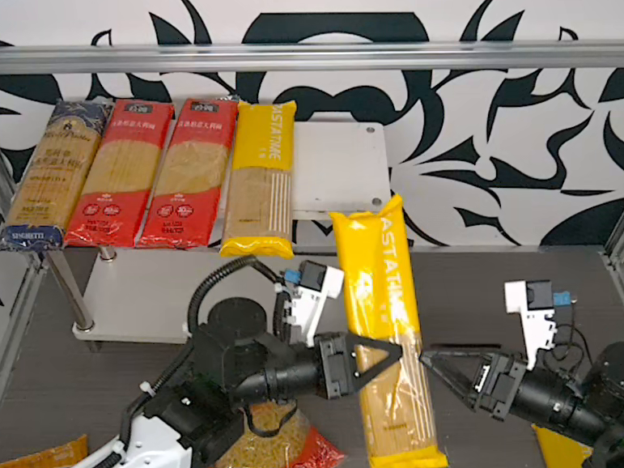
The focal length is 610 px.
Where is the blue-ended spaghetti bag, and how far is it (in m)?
(50, 183), 0.801 m
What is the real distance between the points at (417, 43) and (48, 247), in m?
0.630
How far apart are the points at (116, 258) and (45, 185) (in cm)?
35.2
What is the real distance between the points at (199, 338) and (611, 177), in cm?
95.0
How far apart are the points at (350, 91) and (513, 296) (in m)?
0.557
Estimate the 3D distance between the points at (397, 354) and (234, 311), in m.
0.199
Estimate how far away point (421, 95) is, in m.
1.048
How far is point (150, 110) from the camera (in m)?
0.905
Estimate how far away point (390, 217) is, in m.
0.680
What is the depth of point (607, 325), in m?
1.147
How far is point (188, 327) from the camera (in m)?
0.573
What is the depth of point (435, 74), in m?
1.012
